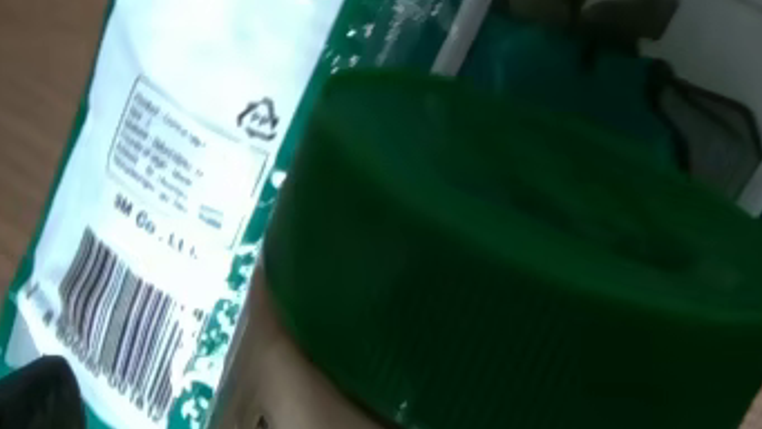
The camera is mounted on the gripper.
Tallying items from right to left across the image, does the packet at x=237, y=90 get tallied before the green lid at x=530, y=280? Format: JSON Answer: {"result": "no"}
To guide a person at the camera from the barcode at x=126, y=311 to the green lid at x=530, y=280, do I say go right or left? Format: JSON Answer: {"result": "right"}
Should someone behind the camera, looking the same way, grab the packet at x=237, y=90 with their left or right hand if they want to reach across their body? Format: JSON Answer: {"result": "right"}
